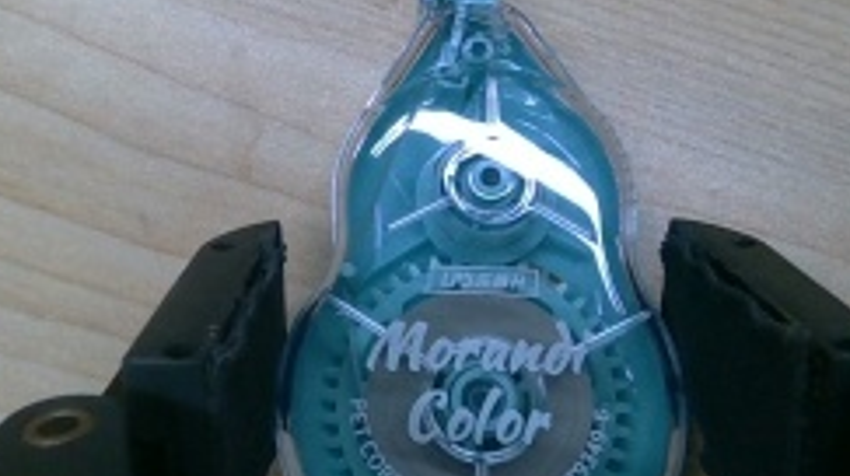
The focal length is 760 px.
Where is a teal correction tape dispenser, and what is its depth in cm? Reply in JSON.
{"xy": [484, 421], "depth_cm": 8.1}
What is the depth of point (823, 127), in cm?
12.1
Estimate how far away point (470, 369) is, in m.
0.08
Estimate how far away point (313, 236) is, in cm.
11.6
